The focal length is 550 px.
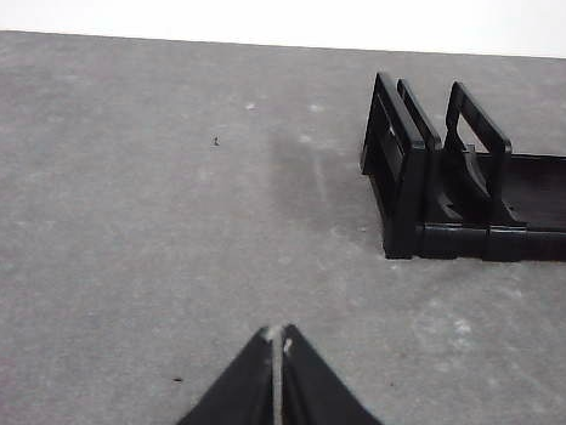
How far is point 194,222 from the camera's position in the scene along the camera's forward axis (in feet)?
1.188

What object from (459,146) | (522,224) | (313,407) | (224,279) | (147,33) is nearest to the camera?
(313,407)

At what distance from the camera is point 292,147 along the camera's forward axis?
463 mm

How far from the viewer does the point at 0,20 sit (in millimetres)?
684

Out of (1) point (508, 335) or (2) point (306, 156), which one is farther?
(2) point (306, 156)

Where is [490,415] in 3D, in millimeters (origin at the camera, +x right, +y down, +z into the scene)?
(93, 92, 250)

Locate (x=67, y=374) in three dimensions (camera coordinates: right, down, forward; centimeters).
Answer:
(-9.9, 7.5, 25.4)

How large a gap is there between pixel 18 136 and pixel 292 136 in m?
0.225

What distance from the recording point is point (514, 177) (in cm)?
42.7

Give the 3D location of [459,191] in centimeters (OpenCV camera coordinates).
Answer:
(12.4, -1.5, 38.7)

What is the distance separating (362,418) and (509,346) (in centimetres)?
23.2

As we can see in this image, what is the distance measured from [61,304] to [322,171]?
219mm

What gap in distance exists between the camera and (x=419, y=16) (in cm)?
69.6

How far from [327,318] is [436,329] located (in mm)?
58

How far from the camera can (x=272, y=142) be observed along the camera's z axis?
470 millimetres

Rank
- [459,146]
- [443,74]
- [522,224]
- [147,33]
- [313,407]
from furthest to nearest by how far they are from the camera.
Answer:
[147,33], [443,74], [459,146], [522,224], [313,407]

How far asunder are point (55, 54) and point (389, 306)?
50.3cm

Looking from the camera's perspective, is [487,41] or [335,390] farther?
[487,41]

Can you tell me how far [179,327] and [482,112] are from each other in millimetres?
231

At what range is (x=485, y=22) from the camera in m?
0.703

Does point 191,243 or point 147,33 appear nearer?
point 191,243

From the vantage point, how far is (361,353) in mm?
276

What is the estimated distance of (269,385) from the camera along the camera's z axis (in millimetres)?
101
